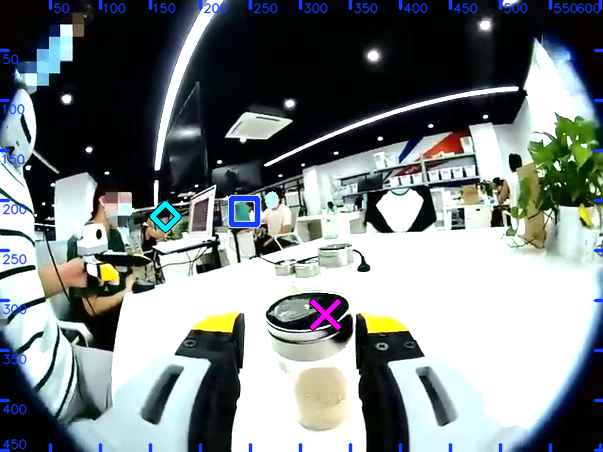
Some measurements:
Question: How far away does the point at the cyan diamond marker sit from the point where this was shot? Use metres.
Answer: 3.66 metres

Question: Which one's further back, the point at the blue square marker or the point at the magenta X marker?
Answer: the point at the blue square marker

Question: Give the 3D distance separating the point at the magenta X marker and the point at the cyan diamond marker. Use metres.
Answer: 4.64 metres

